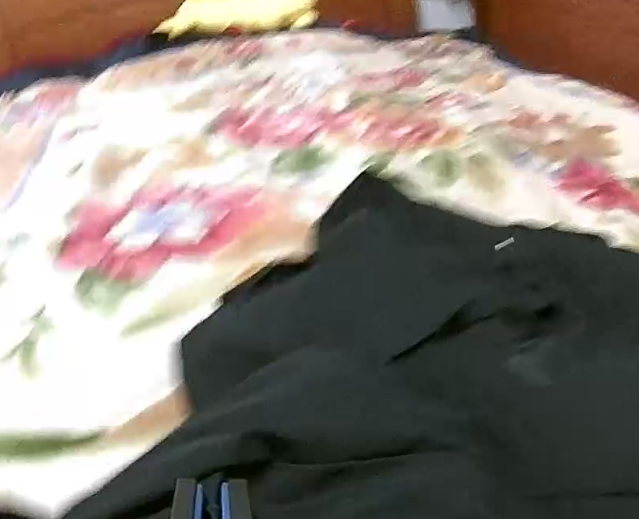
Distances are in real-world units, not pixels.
How far are the point at x=213, y=325 and the point at x=544, y=261 from each other? No need to be exact. Answer in a sentence. Answer: I'd say 26 centimetres.
Need depth of the point at x=54, y=81 from the camera. No need to be exact. Answer in a sentence. Answer: It's about 118 centimetres away.
Let me know the depth of the point at x=40, y=492. No need to be exact. Tell me briefly. Answer: About 21 centimetres from the camera.
The point at x=504, y=233 — depth? No need to be exact. Answer in a sentence. Answer: It's 39 centimetres away.
Estimate the distance between the camera and the point at x=213, y=325. No need to be exact. Answer in a sentence. Answer: It's about 30 centimetres away.
how far away is the point at x=54, y=81 from the point at x=504, y=233
No need to be exact. Answer in a sentence. Answer: It comes to 126 centimetres.
What's the z-distance of the point at x=544, y=261 from the camera? No need to be exact. Answer in a sentence. Answer: The point at x=544, y=261 sits about 37 centimetres away.
Who's closer to the camera, the point at x=376, y=102 or the point at x=548, y=231? Answer in a sentence. Answer: The point at x=548, y=231 sits closer.
